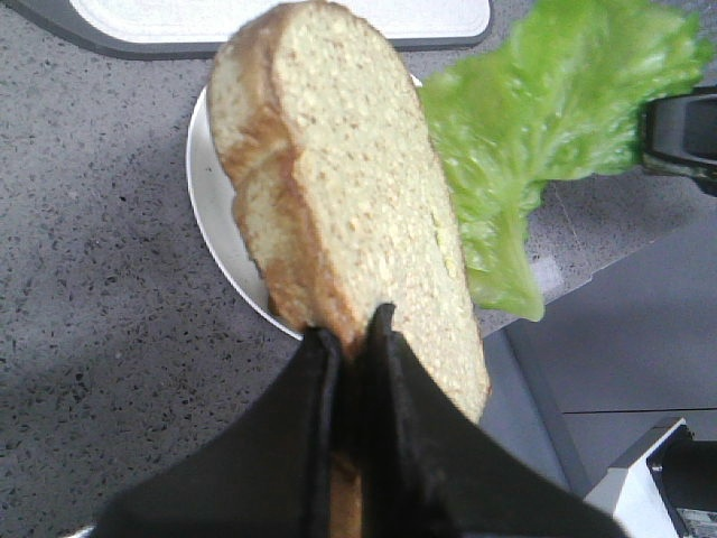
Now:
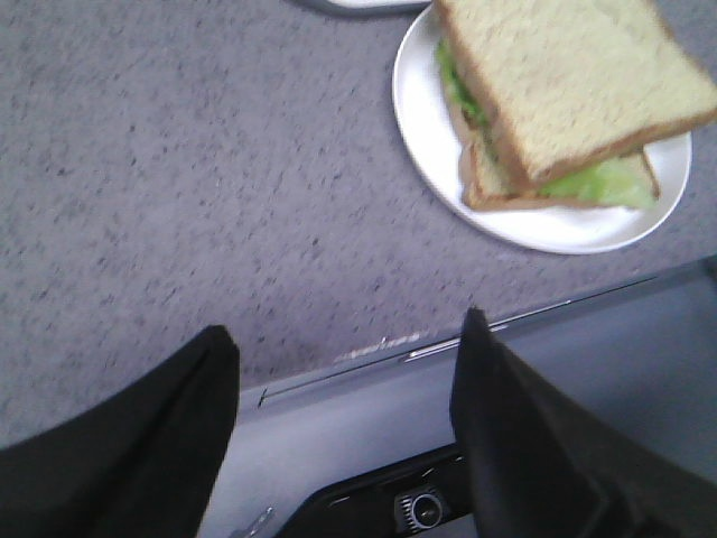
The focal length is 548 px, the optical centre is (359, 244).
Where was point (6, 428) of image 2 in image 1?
out of view
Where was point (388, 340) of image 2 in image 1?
hidden
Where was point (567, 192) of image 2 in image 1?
hidden
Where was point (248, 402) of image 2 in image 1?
out of view
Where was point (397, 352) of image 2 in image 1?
hidden
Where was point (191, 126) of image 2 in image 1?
out of view
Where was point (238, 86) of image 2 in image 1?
out of view
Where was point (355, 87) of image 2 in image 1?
[133, 161]
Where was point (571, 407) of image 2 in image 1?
on the gripper
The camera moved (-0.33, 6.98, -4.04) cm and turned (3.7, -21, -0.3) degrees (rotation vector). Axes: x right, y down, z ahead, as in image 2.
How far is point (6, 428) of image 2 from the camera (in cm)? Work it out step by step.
Same point in image 1: out of view, so can't triangulate
Depth ≈ 23.1 cm
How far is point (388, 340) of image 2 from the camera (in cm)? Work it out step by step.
Same point in image 1: hidden, so can't triangulate
Depth ≈ 27.5 cm
